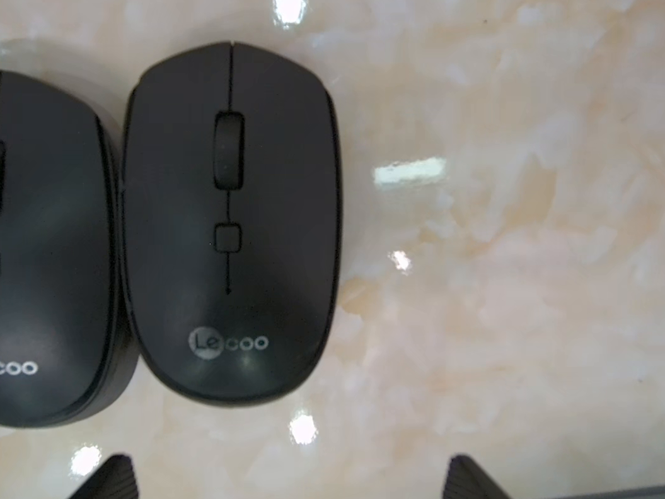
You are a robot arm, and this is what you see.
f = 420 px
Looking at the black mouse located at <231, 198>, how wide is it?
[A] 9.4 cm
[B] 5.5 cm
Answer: [B]
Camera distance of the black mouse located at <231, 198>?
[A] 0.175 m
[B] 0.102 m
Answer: [B]
